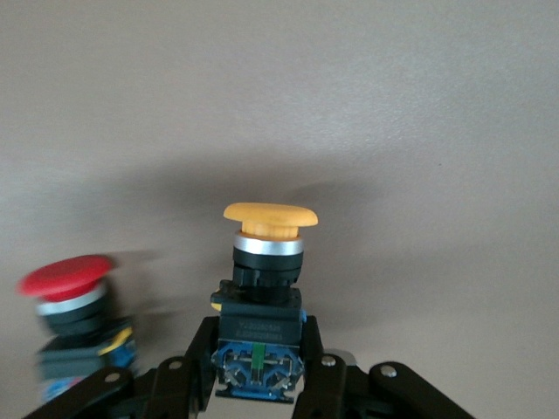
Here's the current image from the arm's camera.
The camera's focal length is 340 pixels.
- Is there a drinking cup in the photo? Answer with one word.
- No
- Between point 126,398 and the red button located at 66,291, which is nearer the lens? Reply in plain English.
- Should be point 126,398.
- Of point 458,384 and the yellow button located at 266,254, which has the smaller depth? Reply in plain English.
- The yellow button located at 266,254 is closer.
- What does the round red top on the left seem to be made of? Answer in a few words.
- Red plastic
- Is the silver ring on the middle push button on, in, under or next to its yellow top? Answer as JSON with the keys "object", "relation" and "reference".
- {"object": "silver ring", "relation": "under", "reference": "yellow top"}
